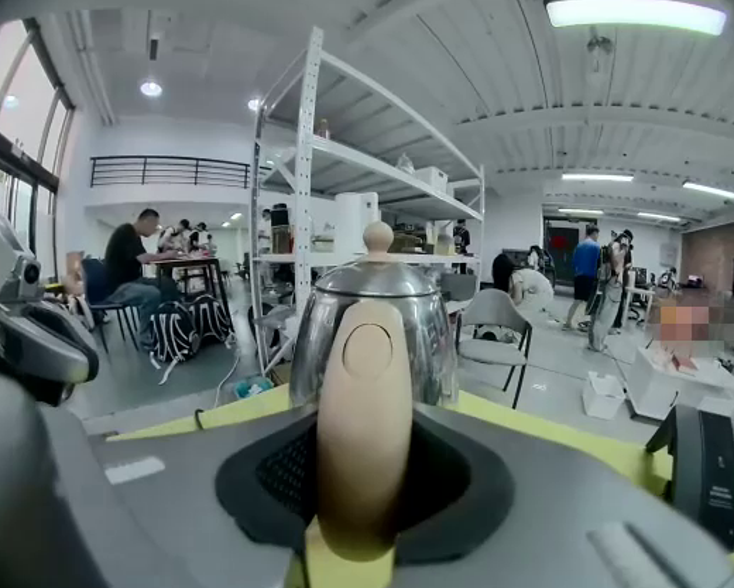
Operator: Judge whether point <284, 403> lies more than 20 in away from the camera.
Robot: no
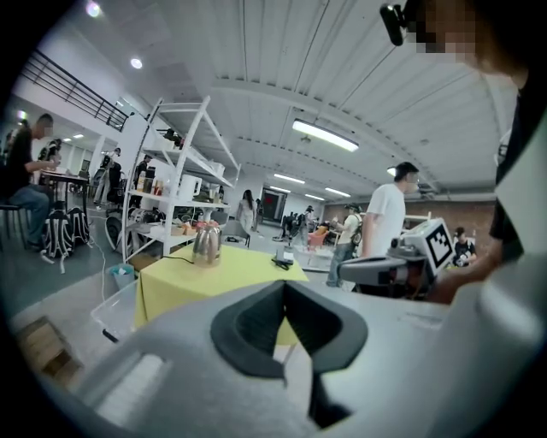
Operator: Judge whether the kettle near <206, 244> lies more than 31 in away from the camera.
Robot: no
